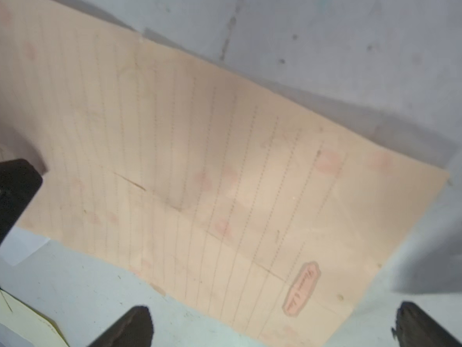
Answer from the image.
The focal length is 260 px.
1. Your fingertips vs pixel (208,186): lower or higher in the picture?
The fingertips are lower in the picture.
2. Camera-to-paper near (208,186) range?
That's 11.4 cm.
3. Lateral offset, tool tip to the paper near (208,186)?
My estimate is 2.8 cm to the left.
